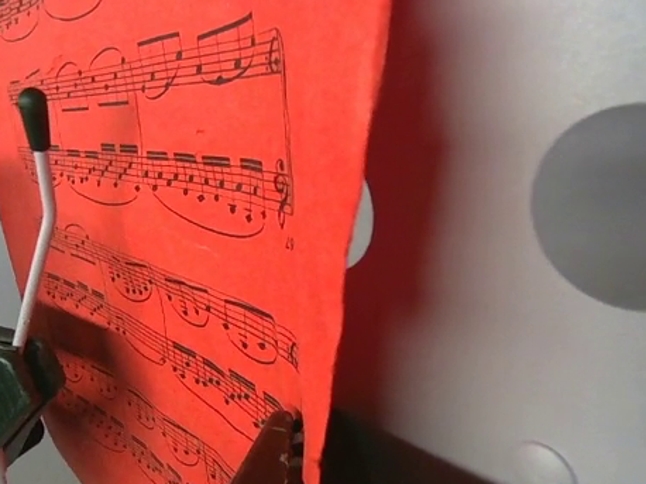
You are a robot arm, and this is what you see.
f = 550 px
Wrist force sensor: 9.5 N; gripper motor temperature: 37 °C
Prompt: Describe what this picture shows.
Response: A red sheet printed with black music notation hangs close to the camera, with a dark-tipped white rod at the left and a pale surface with grey round spots at the right.

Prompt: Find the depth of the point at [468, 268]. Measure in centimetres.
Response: 6.8 cm.

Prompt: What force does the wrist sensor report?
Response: 9.5 N

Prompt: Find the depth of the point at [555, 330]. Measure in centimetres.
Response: 6.2 cm.

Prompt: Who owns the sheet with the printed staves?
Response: Can't tell from the photo

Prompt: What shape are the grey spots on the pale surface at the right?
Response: Round

